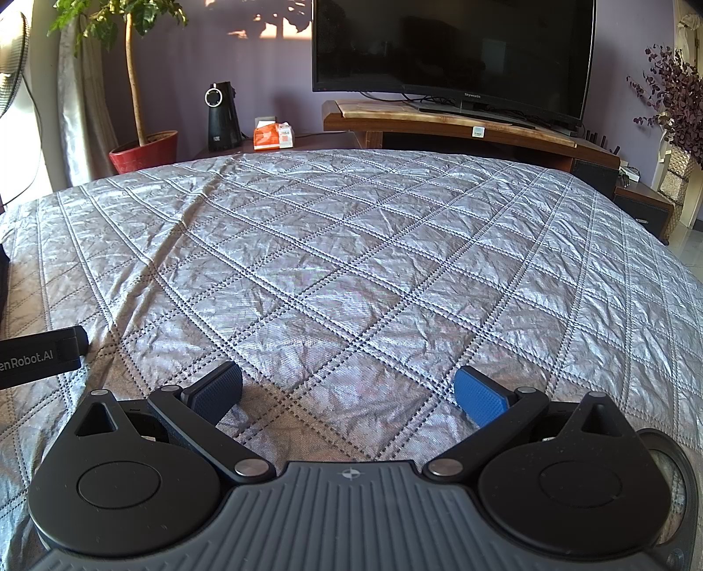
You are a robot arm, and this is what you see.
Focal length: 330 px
Tell me the distance from the camera to the wooden stand at x=447, y=120. Roughly is fine. Reply in plain English. -> The wooden stand at x=447, y=120 sits about 82 cm away.
Tell me how far it is between pixel x=600, y=205 and the wooden stand at x=447, y=120. Roughly is fine. Reply in plain English. -> approx 59 cm
I wonder if pixel x=204, y=268 is further away from the camera than pixel x=382, y=68. -> No.
For this image, determine the depth of pixel x=605, y=219. Roughly is fine. Reply in plain English. -> 33 cm from the camera.
